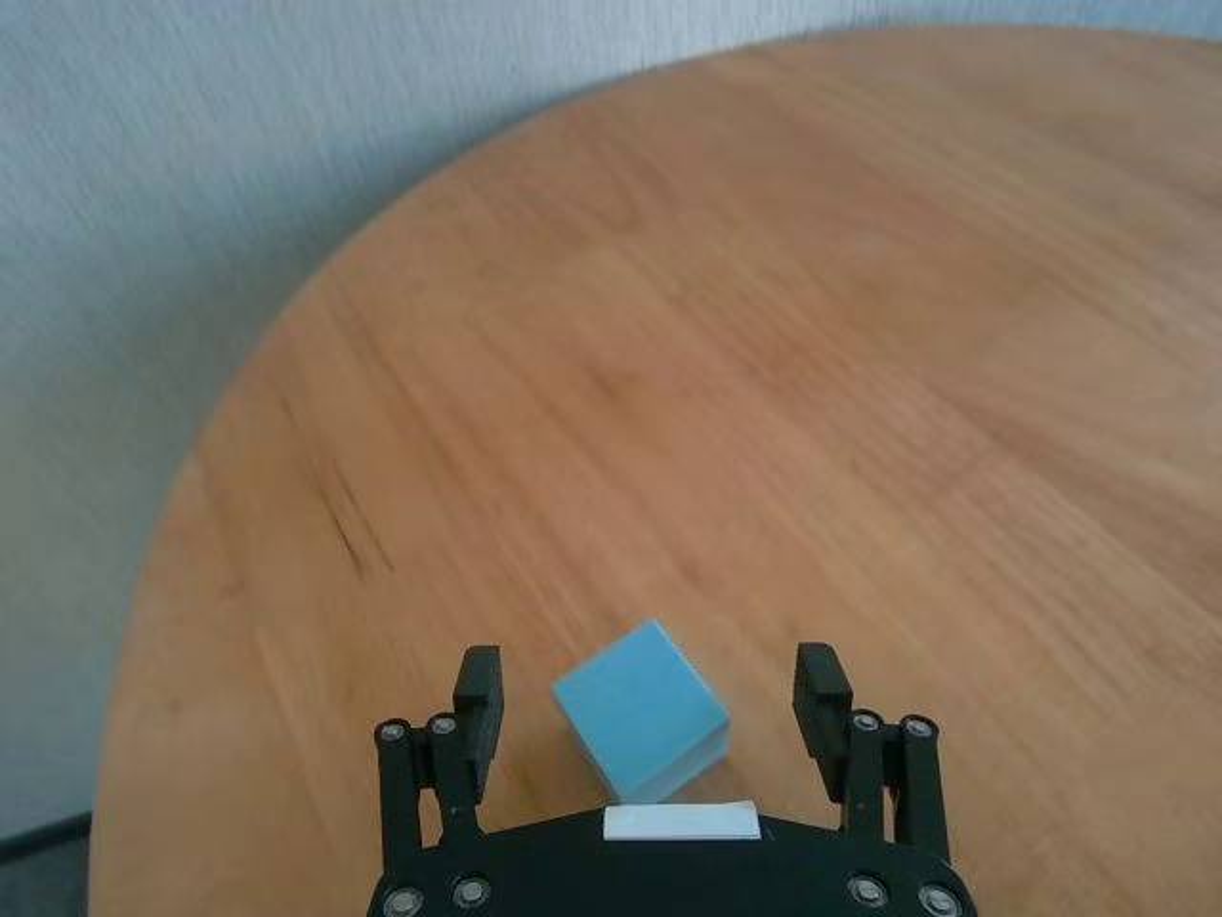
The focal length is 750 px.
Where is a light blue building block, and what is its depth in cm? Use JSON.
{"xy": [642, 711], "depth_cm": 16.9}
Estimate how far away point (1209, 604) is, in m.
0.204
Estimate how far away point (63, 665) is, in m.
0.657
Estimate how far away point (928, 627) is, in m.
0.207
